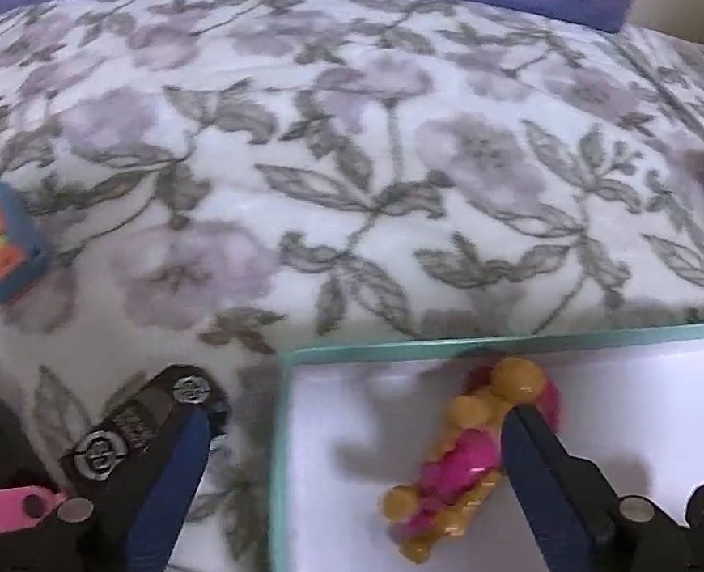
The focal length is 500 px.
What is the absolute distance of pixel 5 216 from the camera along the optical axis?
7.99 inches

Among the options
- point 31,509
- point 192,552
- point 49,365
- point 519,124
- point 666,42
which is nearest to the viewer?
point 31,509

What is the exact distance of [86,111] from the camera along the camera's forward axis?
0.241 meters

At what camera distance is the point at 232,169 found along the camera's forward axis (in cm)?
24.3

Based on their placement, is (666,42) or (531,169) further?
(666,42)

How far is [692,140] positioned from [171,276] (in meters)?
0.352

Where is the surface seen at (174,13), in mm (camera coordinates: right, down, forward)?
(-130, -199, 307)

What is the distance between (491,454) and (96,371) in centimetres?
16.3

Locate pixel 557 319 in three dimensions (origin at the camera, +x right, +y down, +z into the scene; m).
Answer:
(0.097, 0.016, 0.221)

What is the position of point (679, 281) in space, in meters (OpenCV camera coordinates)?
(0.186, -0.002, 0.238)

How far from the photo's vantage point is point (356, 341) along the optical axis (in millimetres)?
210

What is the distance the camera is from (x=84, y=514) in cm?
6.7

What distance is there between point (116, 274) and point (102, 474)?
0.321ft

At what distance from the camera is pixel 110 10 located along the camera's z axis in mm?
311

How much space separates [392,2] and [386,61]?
0.270ft

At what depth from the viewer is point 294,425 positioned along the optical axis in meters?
0.189

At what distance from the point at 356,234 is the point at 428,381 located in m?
0.077

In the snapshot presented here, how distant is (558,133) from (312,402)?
214 mm

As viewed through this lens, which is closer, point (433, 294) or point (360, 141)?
point (433, 294)

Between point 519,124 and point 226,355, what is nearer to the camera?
point 226,355

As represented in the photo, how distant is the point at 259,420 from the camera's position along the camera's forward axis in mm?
191

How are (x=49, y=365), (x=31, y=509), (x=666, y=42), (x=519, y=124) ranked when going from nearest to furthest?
1. (x=31, y=509)
2. (x=49, y=365)
3. (x=519, y=124)
4. (x=666, y=42)

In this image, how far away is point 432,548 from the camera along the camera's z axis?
0.164m
